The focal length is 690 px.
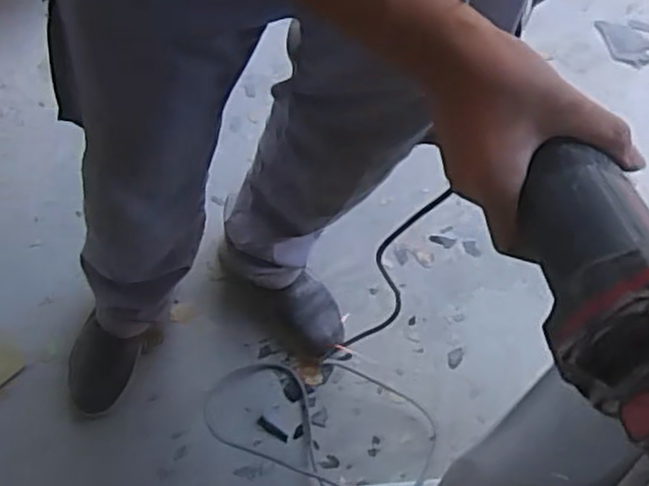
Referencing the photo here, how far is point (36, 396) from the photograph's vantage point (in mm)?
1019

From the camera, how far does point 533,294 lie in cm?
117.2

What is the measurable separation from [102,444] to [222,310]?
27.3 cm

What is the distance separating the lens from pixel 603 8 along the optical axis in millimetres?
1486

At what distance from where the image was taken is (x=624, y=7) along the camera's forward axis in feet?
4.901

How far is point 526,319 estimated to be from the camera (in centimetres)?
115.7

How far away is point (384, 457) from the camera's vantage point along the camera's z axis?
1055 millimetres

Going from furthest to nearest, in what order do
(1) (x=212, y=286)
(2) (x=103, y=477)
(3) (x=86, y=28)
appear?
(1) (x=212, y=286) > (2) (x=103, y=477) > (3) (x=86, y=28)

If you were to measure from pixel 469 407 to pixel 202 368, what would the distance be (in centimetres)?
41.3

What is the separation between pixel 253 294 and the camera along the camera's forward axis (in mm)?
1095

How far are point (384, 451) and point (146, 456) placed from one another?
35.2cm

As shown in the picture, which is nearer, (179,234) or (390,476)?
(179,234)

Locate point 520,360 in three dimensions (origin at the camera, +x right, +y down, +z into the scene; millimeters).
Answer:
(299, 182, 1133)

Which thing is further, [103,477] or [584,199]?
[103,477]

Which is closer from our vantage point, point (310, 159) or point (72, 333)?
point (310, 159)

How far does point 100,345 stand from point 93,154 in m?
0.440

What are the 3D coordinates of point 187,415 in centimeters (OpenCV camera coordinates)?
(-20.6, 25.9, 102.3)

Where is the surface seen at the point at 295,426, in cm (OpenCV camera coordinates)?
(-4.6, 27.7, 105.6)

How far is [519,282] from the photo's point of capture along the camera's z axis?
3.875 ft

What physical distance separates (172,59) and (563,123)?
0.962 feet

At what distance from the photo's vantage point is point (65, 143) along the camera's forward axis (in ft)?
3.849

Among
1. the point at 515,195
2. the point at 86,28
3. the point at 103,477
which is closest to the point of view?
the point at 515,195

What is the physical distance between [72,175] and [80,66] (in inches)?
25.53
